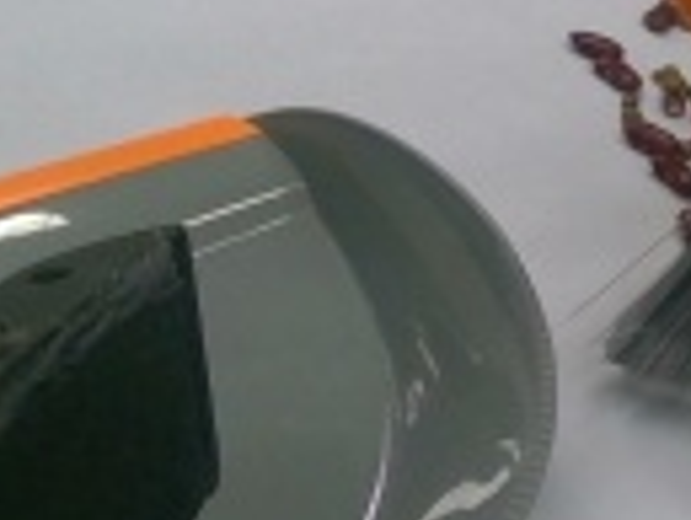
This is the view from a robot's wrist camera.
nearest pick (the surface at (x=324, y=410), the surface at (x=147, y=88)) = surface at (x=324, y=410)
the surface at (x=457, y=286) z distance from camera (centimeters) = 22.0
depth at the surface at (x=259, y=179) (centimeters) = 26.5
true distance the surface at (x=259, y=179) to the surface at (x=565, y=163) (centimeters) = 7.7
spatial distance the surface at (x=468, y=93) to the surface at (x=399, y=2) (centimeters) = 4.9
